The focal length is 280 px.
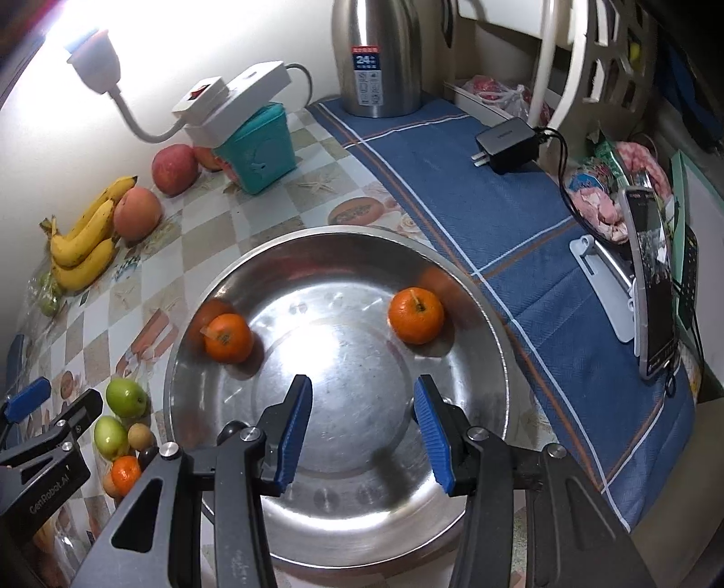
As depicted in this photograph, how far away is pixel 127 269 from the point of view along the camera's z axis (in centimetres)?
25.9

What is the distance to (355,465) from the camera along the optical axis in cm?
16.1

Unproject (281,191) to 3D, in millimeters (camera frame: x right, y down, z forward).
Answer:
(-87, -131, 275)

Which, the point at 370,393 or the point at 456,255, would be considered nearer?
the point at 370,393

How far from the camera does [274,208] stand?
0.263m

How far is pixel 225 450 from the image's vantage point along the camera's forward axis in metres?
0.067

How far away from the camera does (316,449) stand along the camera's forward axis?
0.549 ft

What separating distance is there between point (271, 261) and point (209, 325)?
0.068m

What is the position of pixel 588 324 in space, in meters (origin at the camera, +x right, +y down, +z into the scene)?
(0.195, 0.012, 0.178)

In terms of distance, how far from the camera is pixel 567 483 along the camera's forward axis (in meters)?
0.048

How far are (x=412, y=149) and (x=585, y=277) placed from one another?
0.783ft

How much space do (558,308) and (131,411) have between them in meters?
0.368

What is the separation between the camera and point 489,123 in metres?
0.312

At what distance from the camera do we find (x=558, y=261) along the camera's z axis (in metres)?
0.206

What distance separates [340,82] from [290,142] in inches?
6.69

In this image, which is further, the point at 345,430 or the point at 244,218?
the point at 244,218

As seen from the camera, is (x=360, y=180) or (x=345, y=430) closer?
(x=345, y=430)
